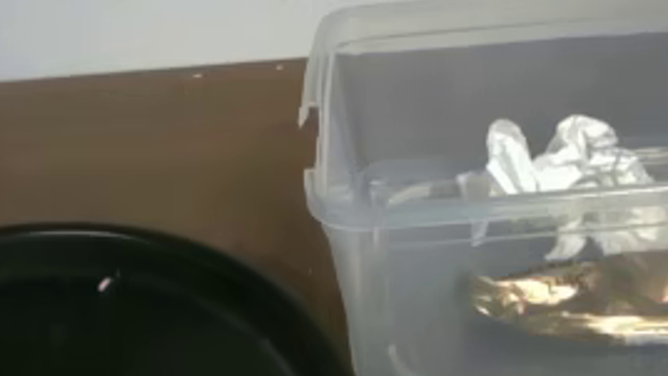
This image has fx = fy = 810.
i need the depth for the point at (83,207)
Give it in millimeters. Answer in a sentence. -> From the lens, the point at (83,207) is about 480 millimeters away.
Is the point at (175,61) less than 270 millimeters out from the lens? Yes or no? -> No
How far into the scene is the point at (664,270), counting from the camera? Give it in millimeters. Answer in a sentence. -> The point at (664,270) lies at roughly 324 millimeters from the camera.
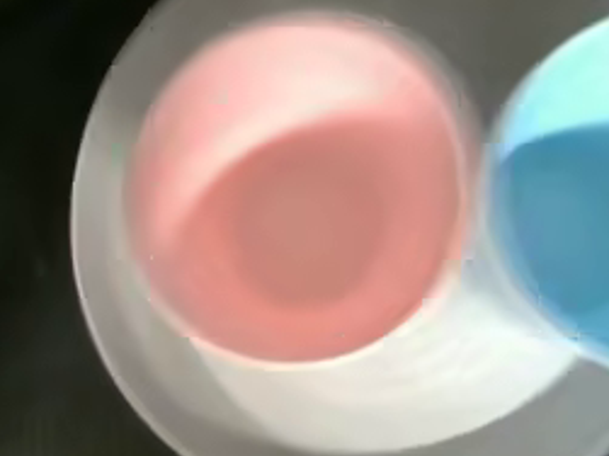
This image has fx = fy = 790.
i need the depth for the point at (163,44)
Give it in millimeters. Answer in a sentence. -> From the lens, the point at (163,44) is about 257 millimeters away.
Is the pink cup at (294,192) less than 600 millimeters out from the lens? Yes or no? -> Yes
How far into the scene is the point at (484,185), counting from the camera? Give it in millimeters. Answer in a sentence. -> The point at (484,185) lies at roughly 180 millimeters from the camera.
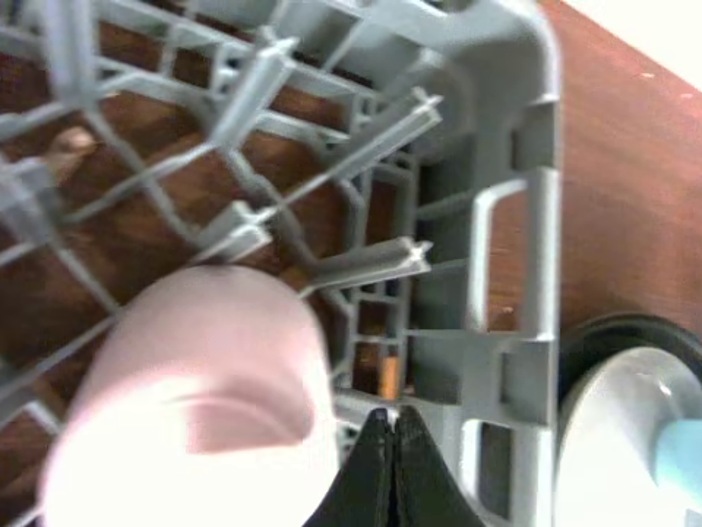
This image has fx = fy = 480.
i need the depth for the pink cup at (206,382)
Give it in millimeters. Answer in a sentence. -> From the lens, the pink cup at (206,382) is about 103 millimeters away.
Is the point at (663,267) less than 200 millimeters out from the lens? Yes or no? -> No
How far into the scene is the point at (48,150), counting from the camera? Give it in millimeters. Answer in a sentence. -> The point at (48,150) lies at roughly 195 millimeters from the camera.
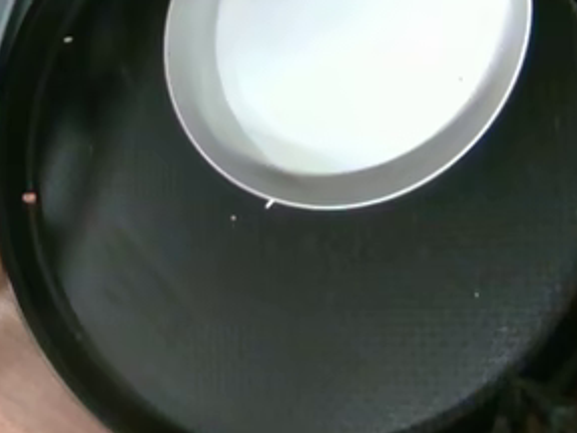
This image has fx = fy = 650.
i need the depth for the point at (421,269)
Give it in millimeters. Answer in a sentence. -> From the lens, the point at (421,269) is about 341 millimeters away.
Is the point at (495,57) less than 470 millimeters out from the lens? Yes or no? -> Yes
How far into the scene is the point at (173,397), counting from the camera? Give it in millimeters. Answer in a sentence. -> The point at (173,397) lies at roughly 381 millimeters from the camera.
